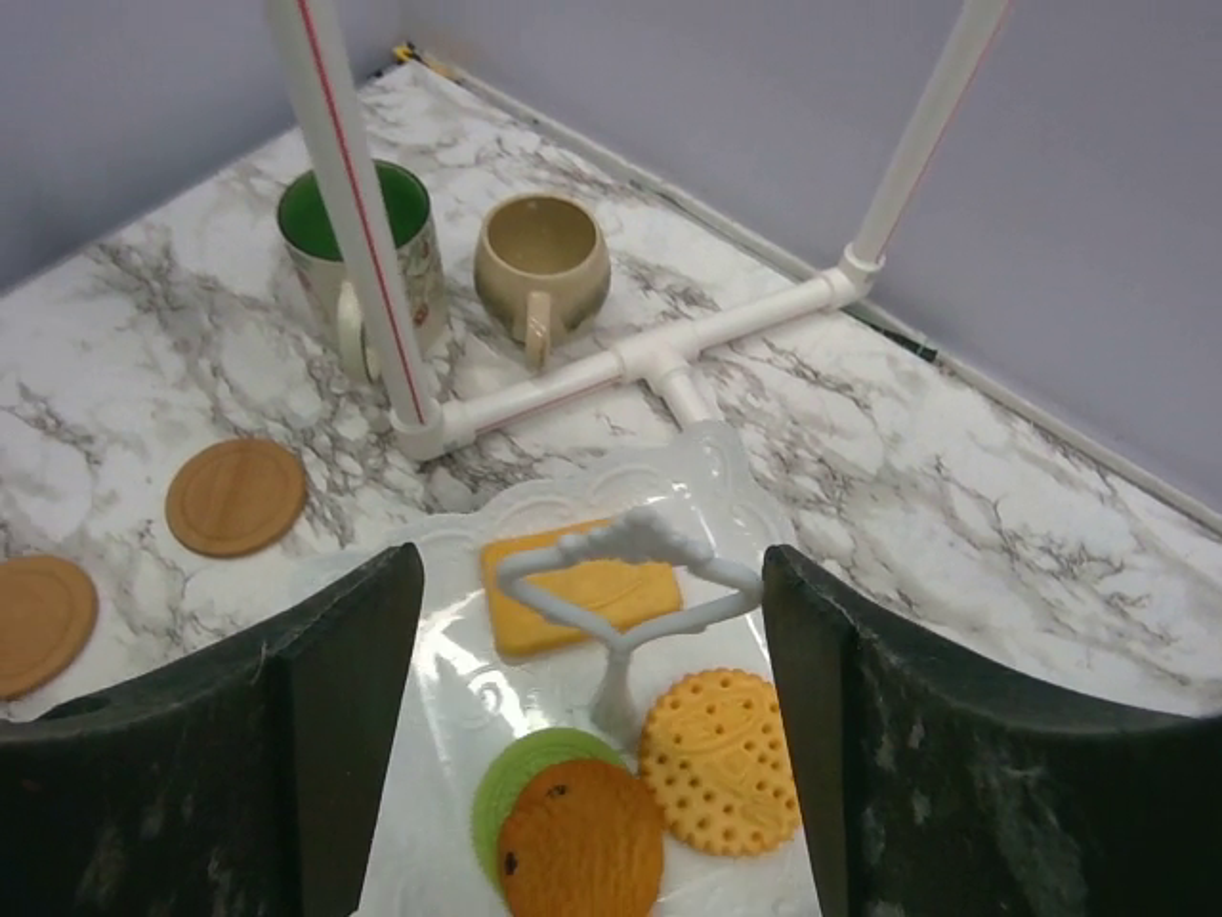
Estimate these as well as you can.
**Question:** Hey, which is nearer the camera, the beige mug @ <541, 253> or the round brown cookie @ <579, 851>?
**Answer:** The round brown cookie

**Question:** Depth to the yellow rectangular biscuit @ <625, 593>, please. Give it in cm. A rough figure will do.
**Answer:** 22 centimeters

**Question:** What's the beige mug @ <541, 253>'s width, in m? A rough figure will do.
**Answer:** 0.10 meters

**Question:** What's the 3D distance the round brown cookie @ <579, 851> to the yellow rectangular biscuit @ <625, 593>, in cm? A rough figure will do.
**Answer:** 7 centimeters

